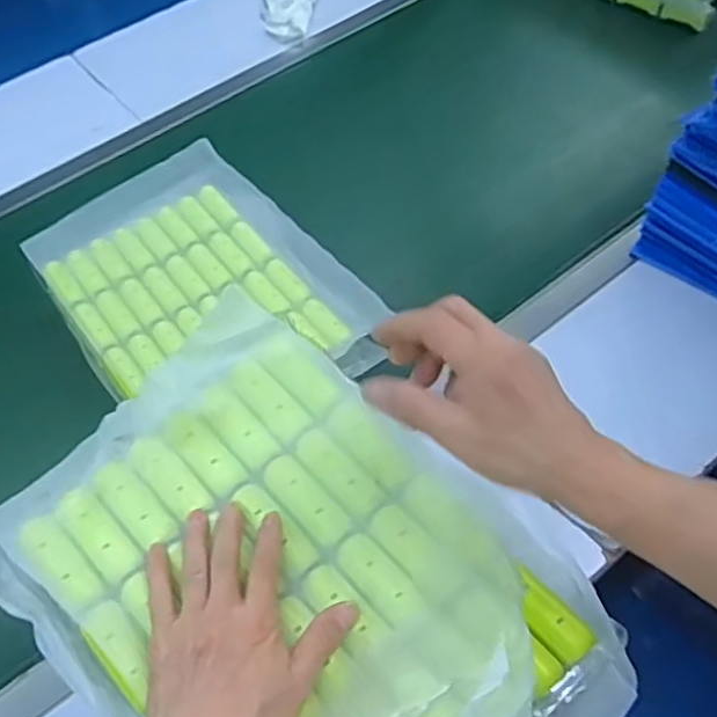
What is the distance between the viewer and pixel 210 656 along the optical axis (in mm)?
412

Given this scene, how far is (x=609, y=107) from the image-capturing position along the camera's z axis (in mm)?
1335

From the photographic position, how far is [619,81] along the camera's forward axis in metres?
1.324

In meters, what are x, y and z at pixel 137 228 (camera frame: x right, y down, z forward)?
(-0.291, -0.167, 0.934)

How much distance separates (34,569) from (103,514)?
2.30 inches

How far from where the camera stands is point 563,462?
1.261 ft

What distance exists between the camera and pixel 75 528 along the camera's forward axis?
488 mm

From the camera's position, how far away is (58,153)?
3.930 feet

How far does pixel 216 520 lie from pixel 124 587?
7.7 cm

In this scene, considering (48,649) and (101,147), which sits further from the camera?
(101,147)

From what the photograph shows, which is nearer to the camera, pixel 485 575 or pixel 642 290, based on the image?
pixel 485 575

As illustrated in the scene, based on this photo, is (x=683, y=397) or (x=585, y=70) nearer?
(x=683, y=397)

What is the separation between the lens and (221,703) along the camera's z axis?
1.280 ft

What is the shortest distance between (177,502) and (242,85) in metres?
0.978

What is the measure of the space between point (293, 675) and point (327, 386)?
8.32 inches

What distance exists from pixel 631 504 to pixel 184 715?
275mm

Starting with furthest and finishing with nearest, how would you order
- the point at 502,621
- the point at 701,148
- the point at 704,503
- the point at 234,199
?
the point at 234,199, the point at 701,148, the point at 502,621, the point at 704,503

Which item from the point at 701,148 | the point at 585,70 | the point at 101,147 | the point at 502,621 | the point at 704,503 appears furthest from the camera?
the point at 585,70

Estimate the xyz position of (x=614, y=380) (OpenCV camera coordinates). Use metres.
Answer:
(0.324, 0.032, 0.923)

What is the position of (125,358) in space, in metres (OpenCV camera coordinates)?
(-0.273, 0.002, 0.820)

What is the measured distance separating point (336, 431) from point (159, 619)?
0.184 metres

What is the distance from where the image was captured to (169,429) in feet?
1.706

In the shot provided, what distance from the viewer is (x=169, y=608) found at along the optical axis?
447 millimetres
